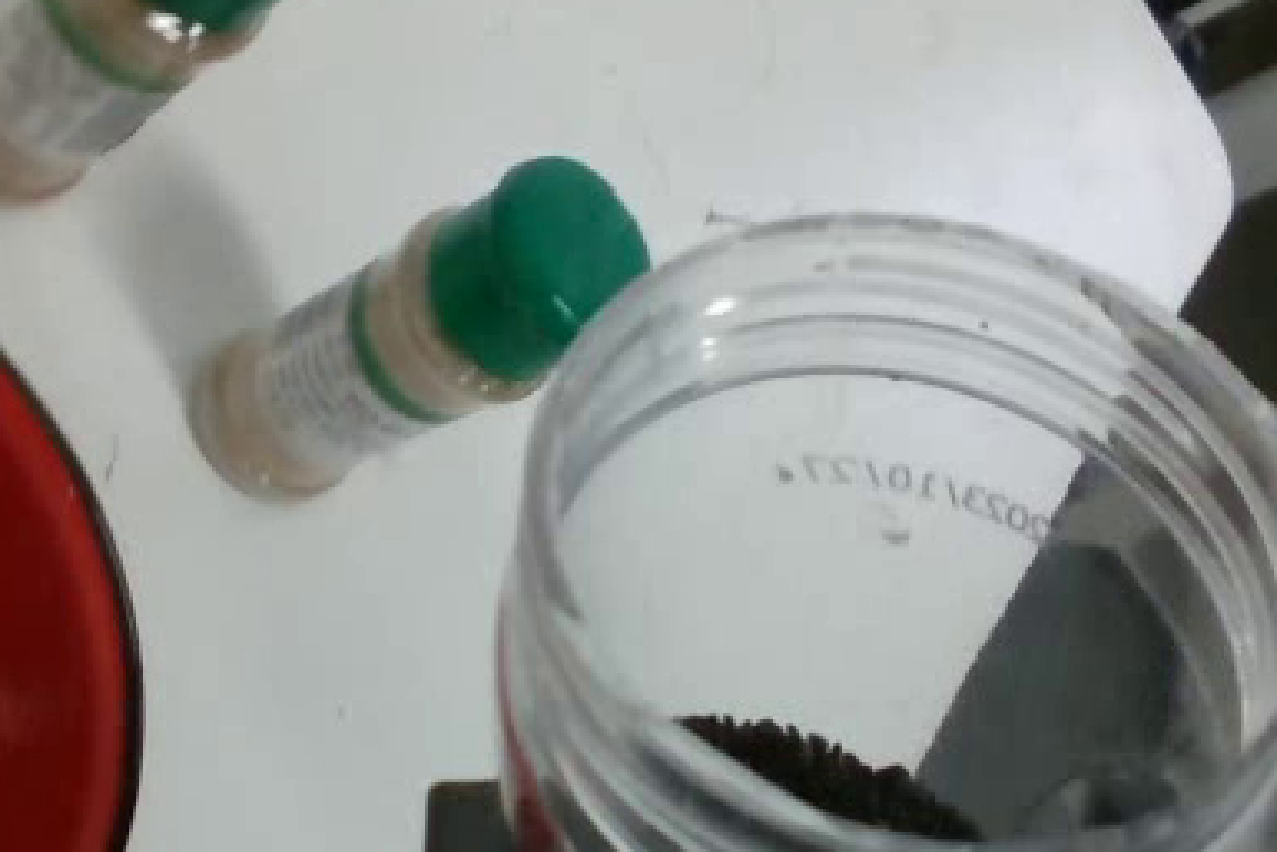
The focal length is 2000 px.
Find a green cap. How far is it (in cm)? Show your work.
Position in the image: (525, 266)
Edge pixels: (451, 341), (605, 186)
Size in the image = √((605 - 451)² + (341 - 186)²) = 218 px
Physical size ≈ 3.9 cm
Depth = focal length × physical size / size in the image = 2000 × 3.9 / 218 = 35.8 cm
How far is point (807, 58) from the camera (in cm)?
57.9
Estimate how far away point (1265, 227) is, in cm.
130.7
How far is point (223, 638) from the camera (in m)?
0.41
